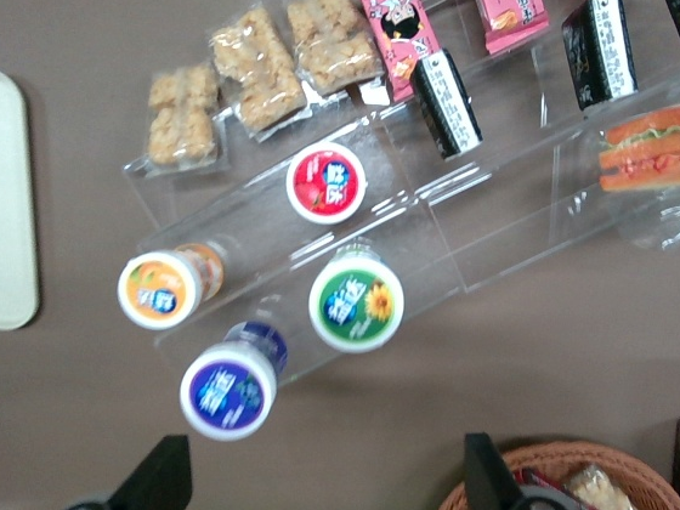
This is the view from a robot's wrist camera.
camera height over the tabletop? 498 millimeters
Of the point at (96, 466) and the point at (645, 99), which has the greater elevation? The point at (645, 99)
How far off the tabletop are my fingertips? 353 millimeters
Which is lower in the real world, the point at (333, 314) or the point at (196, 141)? The point at (196, 141)
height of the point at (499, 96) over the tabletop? 0 millimeters
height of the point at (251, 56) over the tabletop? 34 millimeters
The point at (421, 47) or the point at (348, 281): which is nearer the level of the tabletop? The point at (421, 47)
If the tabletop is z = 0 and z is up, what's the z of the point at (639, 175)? 180 millimeters
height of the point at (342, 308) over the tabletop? 233 millimeters
